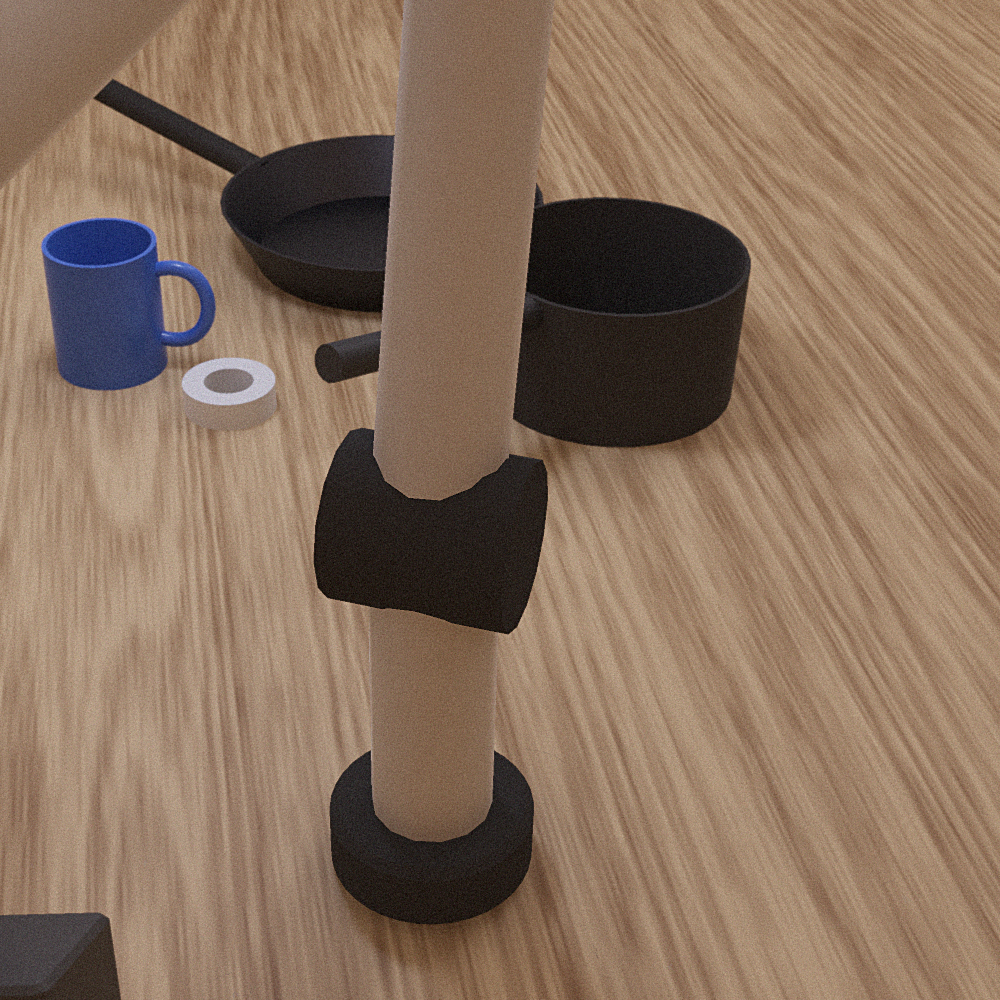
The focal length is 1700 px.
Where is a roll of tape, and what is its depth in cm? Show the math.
Location: (218, 399)
Edges: (183, 398), (275, 389)
Size in pixels = sqrt((275 - 183)^2 + (398 - 389)^2) = 92 px
True size: about 5.8 cm
Depth = focal length * true size / size in pixels = 1700 * 5.8 / 92 = 107.2 cm
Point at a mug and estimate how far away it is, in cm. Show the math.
Location: (114, 303)
Edges: (120, 219), (143, 383)
Size in pixels = sqrt((143 - 120)^2 + (383 - 219)^2) = 166 px
True size: about 10.9 cm
Depth = focal length * true size / size in pixels = 1700 * 10.9 / 166 = 111.6 cm
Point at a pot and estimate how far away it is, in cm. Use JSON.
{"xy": [611, 354], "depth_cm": 103.2}
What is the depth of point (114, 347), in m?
1.095
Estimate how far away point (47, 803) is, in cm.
80.2
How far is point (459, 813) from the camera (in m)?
0.736
